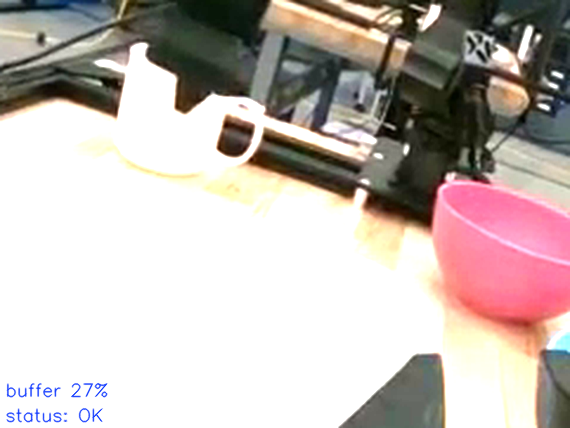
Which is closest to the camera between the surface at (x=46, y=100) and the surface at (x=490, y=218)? surface at (x=490, y=218)
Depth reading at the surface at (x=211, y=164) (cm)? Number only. 75.7
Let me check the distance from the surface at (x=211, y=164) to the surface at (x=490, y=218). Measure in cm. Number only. 27.1
